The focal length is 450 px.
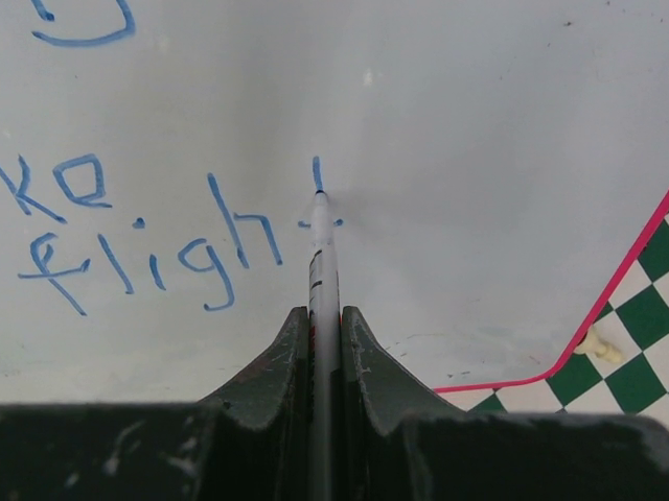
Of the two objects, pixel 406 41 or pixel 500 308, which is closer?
pixel 406 41

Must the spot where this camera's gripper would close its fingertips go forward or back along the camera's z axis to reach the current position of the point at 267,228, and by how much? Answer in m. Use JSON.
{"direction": "forward", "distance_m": 0.046}

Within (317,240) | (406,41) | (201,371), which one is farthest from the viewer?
(201,371)

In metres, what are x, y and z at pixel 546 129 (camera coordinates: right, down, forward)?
(0.080, -0.045, 0.168)

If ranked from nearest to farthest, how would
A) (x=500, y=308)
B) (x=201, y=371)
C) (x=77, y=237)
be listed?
(x=77, y=237)
(x=500, y=308)
(x=201, y=371)

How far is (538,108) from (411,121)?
0.046m

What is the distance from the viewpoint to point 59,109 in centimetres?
15.1

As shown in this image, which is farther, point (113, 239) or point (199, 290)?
point (199, 290)

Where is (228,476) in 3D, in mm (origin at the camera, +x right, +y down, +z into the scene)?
(-8, 16, 33)

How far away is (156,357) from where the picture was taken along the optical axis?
26.1 centimetres

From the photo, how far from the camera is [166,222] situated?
189 mm

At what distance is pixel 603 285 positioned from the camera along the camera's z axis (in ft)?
0.786

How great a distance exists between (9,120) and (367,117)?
0.121 metres

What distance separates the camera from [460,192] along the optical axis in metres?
0.187

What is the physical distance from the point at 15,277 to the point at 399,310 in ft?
0.610

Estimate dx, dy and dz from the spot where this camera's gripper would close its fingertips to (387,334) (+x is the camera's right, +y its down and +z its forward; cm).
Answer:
(3.2, 2.7, 11.0)

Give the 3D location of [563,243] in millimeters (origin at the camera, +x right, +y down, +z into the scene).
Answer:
(110, -3, 214)

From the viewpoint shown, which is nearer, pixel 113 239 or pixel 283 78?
pixel 283 78

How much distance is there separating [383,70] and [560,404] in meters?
0.293

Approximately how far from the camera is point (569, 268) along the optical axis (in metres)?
0.228

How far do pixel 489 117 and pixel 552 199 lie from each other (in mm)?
56

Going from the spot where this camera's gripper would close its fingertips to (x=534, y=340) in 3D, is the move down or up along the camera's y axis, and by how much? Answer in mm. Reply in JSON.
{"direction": "down", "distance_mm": 34}

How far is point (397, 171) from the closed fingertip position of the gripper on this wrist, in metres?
0.065

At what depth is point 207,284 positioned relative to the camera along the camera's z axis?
0.219 m

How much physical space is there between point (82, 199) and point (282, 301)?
0.101 meters

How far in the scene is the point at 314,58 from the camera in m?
0.144

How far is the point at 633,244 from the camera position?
0.717 feet
